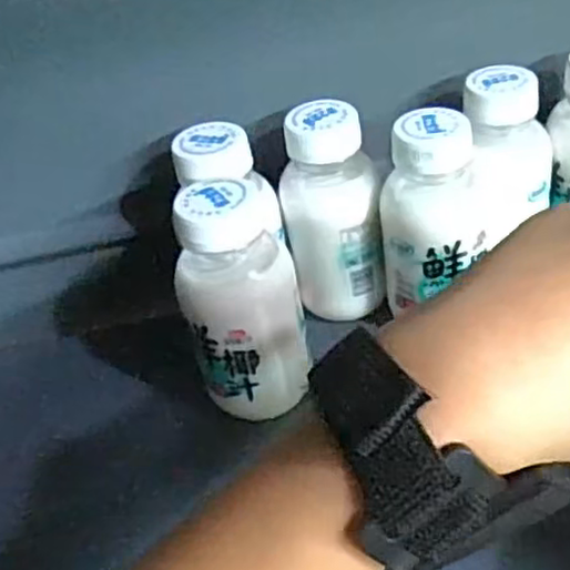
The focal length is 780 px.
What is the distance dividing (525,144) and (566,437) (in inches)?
10.84

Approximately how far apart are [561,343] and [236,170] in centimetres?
24.8

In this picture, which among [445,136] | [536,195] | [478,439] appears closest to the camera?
[478,439]

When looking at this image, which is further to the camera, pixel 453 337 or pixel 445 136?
pixel 445 136

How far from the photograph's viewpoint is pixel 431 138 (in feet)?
1.23

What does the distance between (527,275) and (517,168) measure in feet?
0.79

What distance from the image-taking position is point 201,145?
407 mm

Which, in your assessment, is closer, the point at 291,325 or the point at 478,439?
the point at 478,439

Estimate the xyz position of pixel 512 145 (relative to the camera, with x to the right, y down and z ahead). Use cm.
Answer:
(12.8, -7.8, 42.7)

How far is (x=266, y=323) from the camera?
384 millimetres

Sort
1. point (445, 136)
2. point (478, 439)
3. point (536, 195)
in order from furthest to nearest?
point (536, 195) → point (445, 136) → point (478, 439)

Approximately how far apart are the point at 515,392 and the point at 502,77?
0.27 metres

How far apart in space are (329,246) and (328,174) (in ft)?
0.13

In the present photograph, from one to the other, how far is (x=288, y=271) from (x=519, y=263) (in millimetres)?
181

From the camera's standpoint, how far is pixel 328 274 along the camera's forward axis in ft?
1.45

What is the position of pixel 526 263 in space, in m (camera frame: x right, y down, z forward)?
(0.067, -0.006, 0.211)

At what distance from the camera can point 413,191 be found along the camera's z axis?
40.2 centimetres

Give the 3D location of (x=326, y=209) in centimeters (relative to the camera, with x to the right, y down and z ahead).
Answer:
(2.3, -4.2, 42.4)

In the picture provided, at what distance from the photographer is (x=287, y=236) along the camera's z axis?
17.47 inches

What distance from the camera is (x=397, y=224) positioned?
1.347ft

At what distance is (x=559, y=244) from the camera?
215 millimetres

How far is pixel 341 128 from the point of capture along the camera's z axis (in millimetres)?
407

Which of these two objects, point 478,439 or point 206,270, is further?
point 206,270
